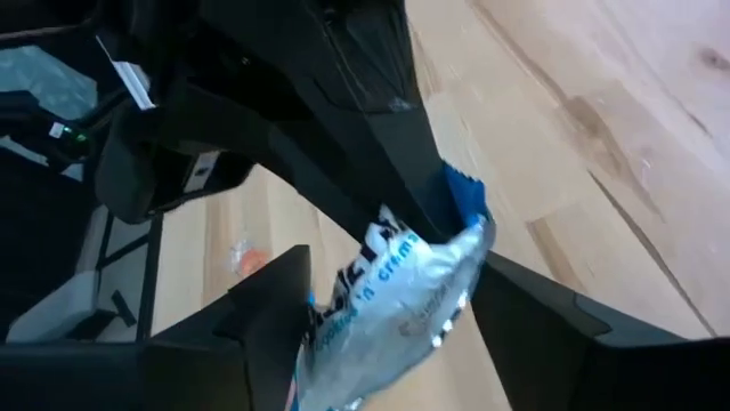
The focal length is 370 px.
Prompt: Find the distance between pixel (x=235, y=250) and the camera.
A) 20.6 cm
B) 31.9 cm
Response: B)

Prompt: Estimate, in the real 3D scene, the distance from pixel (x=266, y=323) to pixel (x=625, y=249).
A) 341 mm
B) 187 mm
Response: B)

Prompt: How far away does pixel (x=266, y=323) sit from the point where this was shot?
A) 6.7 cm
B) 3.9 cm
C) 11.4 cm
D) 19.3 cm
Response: A)

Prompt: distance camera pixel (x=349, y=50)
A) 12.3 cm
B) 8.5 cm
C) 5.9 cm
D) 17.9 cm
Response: B)

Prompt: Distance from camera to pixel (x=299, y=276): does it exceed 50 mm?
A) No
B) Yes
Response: B)

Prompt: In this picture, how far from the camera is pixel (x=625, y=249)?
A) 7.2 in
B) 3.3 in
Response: A)

